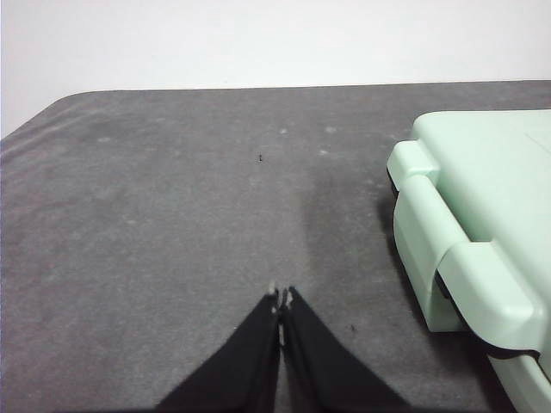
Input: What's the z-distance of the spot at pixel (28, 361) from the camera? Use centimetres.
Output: 23.9 centimetres.
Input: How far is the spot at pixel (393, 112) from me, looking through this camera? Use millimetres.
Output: 573 millimetres.
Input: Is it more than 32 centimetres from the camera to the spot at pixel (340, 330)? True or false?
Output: False.
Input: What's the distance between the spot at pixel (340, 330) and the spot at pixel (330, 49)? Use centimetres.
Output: 53.2 centimetres.
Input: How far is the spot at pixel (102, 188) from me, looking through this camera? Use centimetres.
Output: 40.9 centimetres.
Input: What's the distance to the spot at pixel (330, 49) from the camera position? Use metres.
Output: 0.656 metres.
